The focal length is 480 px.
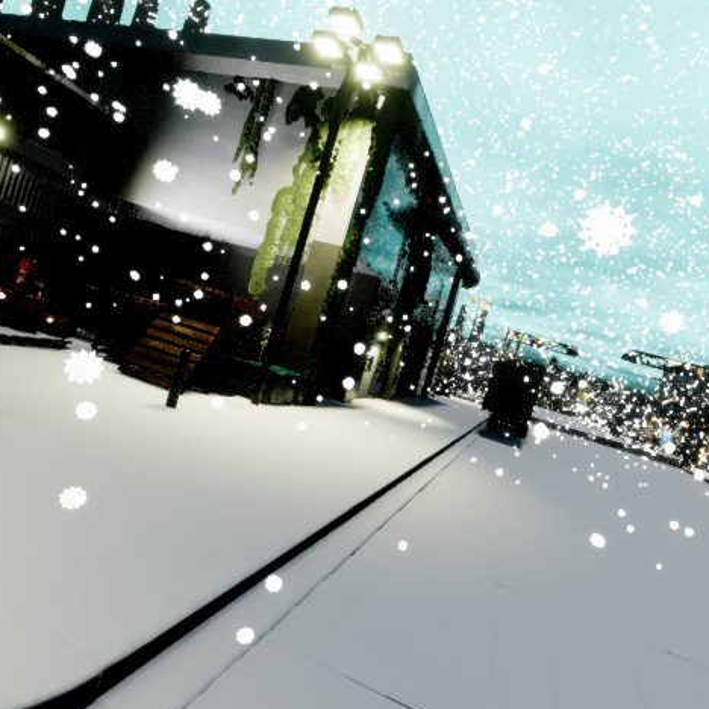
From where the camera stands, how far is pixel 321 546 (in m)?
5.77

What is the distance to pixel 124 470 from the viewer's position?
602 cm

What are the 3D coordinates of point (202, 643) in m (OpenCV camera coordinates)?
(-1.08, 2.08, 3.60)

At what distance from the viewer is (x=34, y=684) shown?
2.68m

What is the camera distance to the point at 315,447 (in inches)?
389

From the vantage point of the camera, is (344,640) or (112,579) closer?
(112,579)

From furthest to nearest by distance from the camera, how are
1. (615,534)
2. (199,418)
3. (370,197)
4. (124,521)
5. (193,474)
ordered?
1. (370,197)
2. (615,534)
3. (199,418)
4. (193,474)
5. (124,521)

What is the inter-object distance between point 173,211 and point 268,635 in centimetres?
1608

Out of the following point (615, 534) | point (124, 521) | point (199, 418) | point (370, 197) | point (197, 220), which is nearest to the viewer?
point (124, 521)

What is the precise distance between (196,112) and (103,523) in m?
16.4

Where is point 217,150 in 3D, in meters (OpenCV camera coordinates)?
(-4.59, -6.94, 16.83)

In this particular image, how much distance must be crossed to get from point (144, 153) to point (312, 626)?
59.2 ft

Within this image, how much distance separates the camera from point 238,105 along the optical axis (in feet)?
54.7

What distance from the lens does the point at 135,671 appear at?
10.5ft

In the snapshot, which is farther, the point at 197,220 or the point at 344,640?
the point at 197,220

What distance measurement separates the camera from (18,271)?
1538 cm

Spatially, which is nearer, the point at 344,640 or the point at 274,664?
the point at 274,664

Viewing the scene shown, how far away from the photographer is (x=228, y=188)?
16572mm

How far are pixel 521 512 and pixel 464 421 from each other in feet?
47.0

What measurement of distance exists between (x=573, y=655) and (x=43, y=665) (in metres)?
4.69

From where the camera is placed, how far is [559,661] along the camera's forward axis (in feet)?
15.4

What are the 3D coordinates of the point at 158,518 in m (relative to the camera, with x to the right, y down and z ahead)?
(-1.92, 1.62, 4.97)

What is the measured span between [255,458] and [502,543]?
169 inches
